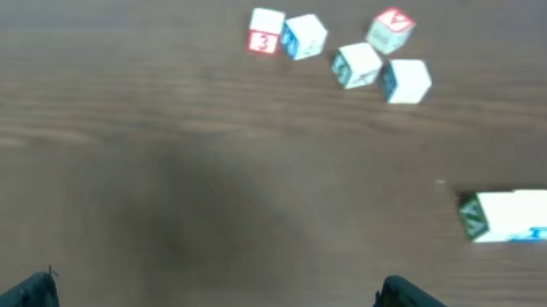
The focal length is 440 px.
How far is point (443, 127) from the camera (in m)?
0.41
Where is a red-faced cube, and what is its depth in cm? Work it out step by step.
Location: (267, 19)
Edges: (260, 52), (269, 10)
Size in pixels = sqrt((269 - 260)^2 + (52 - 10)^2) = 43 px
True size ≈ 4.2 cm
Distance = focal length * true size / size in pixels = 440 * 4.2 / 43 = 43.0 cm
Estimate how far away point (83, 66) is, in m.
0.43
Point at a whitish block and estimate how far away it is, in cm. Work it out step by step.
Location: (406, 73)
Edges: (406, 60), (406, 103)
Size in pixels = 103 - 60 = 43 px
True size ≈ 4.0 cm
Distance = focal length * true size / size in pixels = 440 * 4.0 / 43 = 40.9 cm
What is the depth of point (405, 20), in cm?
43.9
